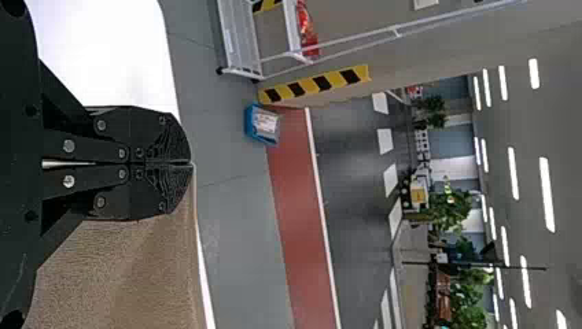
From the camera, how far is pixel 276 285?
2114 mm

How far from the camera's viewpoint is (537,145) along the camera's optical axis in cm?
523.3

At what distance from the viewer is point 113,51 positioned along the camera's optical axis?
364 mm

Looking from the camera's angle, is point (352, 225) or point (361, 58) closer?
point (361, 58)

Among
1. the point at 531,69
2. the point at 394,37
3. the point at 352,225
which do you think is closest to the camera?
the point at 394,37

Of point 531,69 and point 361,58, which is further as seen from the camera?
point 531,69

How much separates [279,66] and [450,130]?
12470mm

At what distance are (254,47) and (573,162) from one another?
4511 millimetres

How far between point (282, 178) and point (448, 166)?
40.278 feet

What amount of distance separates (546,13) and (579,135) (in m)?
3.283

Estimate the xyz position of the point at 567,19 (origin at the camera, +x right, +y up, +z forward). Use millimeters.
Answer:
(1275, 663, 1364)

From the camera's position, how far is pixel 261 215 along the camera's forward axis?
203.8 cm

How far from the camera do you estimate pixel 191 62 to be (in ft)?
5.274

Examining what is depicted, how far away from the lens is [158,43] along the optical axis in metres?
0.422

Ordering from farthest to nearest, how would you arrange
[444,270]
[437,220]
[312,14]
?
[444,270], [437,220], [312,14]

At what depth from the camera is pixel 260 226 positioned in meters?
2.011

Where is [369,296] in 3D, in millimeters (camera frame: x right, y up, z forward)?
(1139, -1938, 4282)

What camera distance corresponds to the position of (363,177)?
15.562ft

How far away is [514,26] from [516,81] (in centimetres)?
582.5

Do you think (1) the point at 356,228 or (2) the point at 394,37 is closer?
(2) the point at 394,37

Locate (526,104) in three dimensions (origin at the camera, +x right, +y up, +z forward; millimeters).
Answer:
(4421, 1099, 5529)

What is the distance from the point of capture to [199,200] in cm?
154.1

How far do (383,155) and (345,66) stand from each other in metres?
5.065
